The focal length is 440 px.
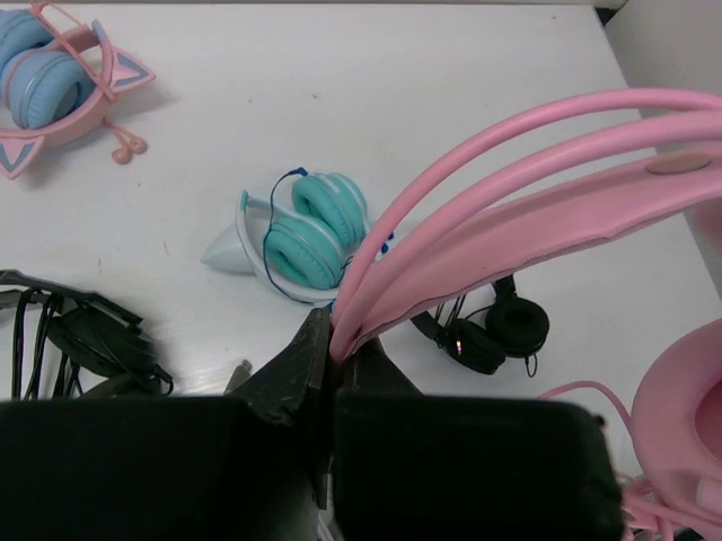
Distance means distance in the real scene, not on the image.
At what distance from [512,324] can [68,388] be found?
1.471 ft

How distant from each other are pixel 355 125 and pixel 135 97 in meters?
0.26

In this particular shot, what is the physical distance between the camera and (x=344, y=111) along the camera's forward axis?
22.25 inches

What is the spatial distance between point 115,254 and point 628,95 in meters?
0.47

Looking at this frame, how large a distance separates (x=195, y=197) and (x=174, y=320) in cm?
13.7

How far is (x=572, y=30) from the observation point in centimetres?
71.6

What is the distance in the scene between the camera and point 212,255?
17.10 inches

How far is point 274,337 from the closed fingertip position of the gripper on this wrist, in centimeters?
33.4

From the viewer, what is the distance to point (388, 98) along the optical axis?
1.929ft

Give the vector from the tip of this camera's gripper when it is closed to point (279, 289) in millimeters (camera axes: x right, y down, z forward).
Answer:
(-74, -2, 288)

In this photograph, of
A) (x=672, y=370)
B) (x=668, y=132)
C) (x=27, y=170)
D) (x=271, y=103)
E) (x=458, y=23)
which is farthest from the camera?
(x=458, y=23)

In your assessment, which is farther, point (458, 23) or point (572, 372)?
point (458, 23)

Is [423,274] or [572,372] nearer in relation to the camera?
[423,274]

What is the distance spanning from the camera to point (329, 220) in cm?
44.3

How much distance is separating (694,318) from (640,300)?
92mm

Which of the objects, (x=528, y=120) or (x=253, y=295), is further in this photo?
(x=253, y=295)

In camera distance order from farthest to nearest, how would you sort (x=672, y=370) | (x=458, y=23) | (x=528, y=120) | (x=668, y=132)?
(x=458, y=23)
(x=672, y=370)
(x=528, y=120)
(x=668, y=132)

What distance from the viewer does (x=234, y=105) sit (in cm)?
52.9

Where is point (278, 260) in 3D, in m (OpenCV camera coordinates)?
(-0.081, -0.013, 0.432)

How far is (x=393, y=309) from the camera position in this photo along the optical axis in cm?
11.0

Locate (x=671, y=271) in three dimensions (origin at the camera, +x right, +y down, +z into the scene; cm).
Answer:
(44.7, -0.5, 63.1)

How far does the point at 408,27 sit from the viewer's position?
2.069 ft

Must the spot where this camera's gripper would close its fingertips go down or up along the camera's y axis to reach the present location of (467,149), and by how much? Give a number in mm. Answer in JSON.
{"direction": "up", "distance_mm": 50}

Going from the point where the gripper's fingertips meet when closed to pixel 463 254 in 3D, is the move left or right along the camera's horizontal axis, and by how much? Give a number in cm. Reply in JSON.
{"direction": "right", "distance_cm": 3.0}

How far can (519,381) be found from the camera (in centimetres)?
52.5

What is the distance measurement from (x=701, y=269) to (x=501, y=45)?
1.467 ft

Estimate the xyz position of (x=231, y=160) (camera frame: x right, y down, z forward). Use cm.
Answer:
(-14.9, -13.1, 50.9)
